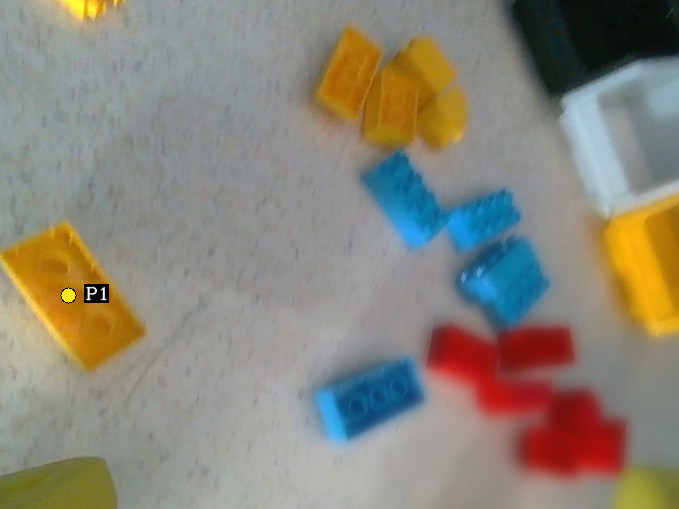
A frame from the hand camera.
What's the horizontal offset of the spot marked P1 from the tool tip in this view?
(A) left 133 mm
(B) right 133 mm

A

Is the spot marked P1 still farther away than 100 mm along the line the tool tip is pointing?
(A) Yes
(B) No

A

